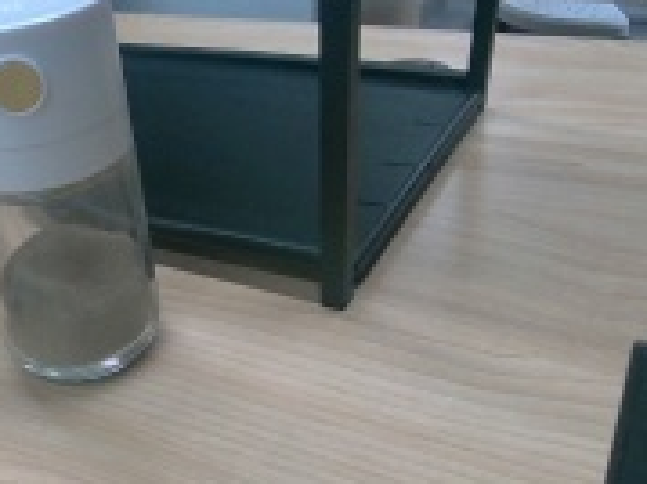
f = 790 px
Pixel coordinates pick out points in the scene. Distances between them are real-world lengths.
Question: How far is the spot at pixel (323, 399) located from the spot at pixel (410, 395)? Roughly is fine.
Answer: 3 cm

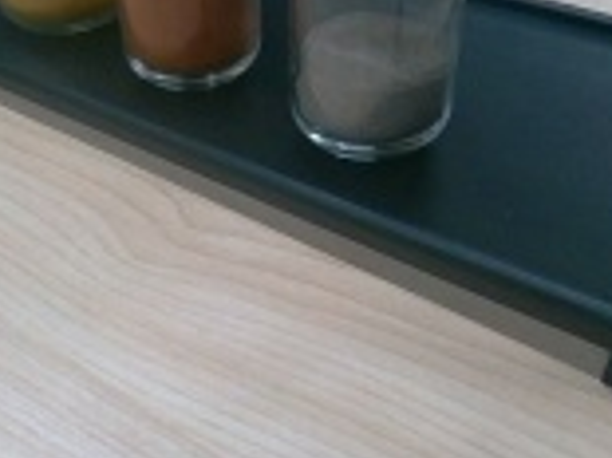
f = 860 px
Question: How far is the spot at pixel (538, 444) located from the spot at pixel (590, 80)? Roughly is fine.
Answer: 21 cm

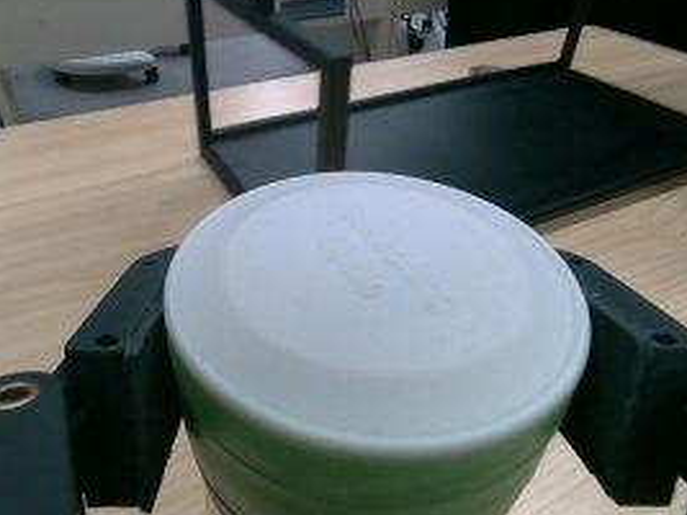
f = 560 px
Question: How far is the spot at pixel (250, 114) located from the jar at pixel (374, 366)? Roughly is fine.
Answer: 51 cm

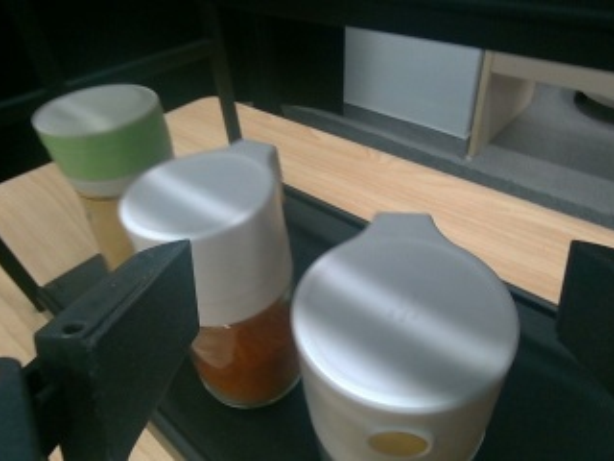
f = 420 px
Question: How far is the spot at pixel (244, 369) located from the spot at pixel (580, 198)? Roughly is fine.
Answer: 159 cm

